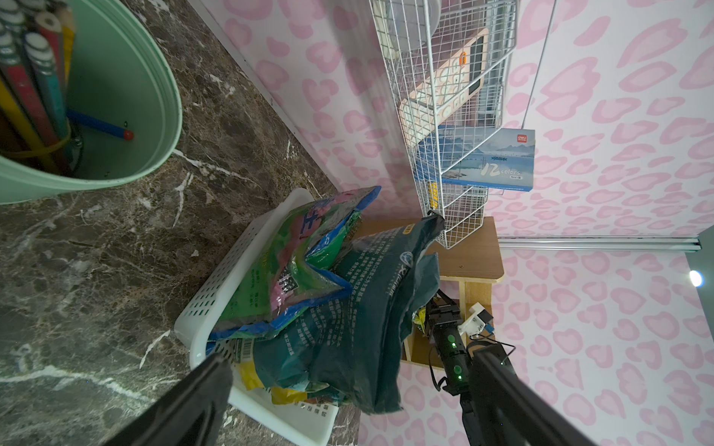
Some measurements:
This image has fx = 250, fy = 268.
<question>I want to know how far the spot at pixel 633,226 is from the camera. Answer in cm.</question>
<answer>77.0 cm</answer>
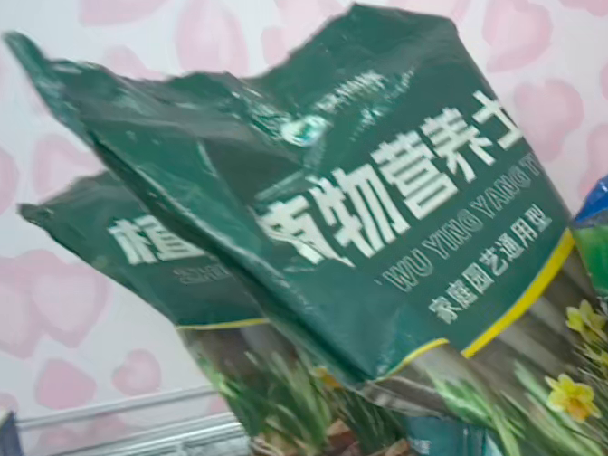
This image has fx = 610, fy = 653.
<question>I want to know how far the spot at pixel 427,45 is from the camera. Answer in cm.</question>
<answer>31.5 cm</answer>
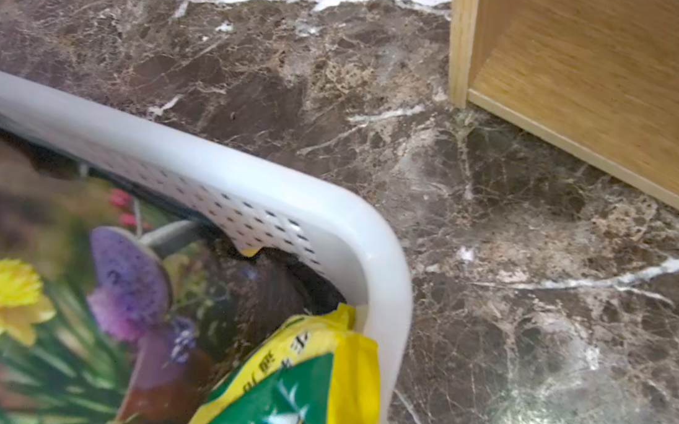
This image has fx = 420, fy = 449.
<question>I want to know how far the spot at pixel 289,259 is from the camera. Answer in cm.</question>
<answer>19.8 cm</answer>
